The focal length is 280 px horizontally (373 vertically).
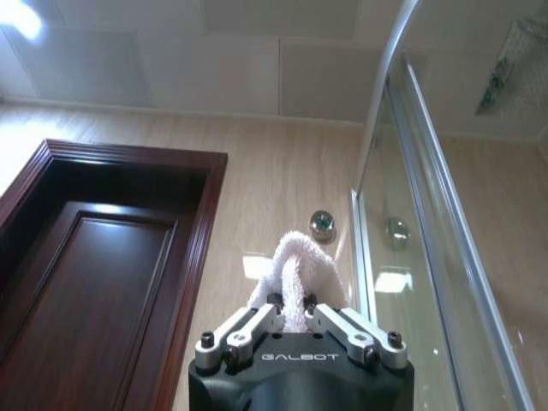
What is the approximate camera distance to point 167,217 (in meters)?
1.186

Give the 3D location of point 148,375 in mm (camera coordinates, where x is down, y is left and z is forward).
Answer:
(396, 407, 873)

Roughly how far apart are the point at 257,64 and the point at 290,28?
18.3 cm

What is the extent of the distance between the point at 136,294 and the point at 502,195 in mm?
1423

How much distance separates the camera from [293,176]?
1.160 meters

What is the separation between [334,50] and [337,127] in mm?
276

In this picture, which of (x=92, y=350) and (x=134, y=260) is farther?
(x=134, y=260)

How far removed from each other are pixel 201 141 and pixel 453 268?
106.9cm

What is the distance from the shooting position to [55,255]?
1090 millimetres

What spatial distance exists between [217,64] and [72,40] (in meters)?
0.641

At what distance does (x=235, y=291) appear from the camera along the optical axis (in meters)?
0.907

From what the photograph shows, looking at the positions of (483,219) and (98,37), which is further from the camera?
(98,37)

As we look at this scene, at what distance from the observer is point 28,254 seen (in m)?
1.088

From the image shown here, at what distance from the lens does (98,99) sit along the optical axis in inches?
53.66

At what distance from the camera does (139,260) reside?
3.554ft

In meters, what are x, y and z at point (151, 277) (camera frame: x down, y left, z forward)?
(0.195, 0.476, 1.046)

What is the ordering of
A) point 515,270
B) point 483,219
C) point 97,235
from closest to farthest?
point 515,270 → point 483,219 → point 97,235

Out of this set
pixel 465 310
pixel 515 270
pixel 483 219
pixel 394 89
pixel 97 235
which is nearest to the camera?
pixel 465 310

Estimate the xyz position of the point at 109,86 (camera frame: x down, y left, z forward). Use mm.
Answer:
(-441, 805, 1320)

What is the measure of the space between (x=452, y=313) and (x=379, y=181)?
47.8cm

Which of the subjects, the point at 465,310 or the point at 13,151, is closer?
the point at 465,310

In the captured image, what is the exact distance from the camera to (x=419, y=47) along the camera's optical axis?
3.402 ft

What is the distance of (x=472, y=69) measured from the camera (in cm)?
106.0
